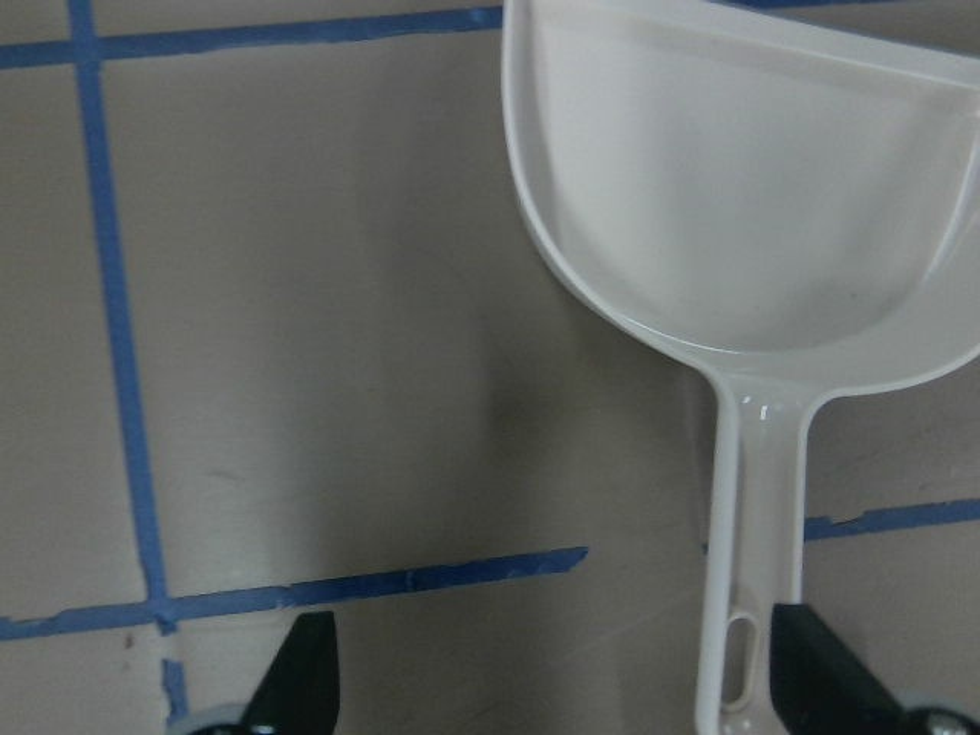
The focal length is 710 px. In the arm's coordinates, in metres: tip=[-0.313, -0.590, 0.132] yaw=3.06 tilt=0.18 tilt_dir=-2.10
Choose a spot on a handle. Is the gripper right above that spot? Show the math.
Handle: at (763, 417)
Where the gripper would land: (498, 518)
Offset right in the picture ≈ 0.090 m
Offset up in the picture ≈ 0.043 m
Picture right, in the arm's axes = (cos(yaw), sin(yaw)) = (cos(3.06), sin(3.06)) = (-0.997, 0.082)
Picture up, in the arm's axes = (-sin(yaw), cos(yaw)) = (-0.082, -0.997)
Move = offset right × picture right + offset up × picture up = 0.090 × (-0.997, 0.082) + 0.043 × (-0.082, -0.997) = (-0.093, -0.035) m
Target = tip + move = (-0.313, -0.590) + (-0.093, -0.035) = (-0.406, -0.625) m
Length of the move = √((-0.093)² + (-0.035)²) = 0.099 m
Lined up (within 0.02 m)? 0.099 ≥ 0.02, so no
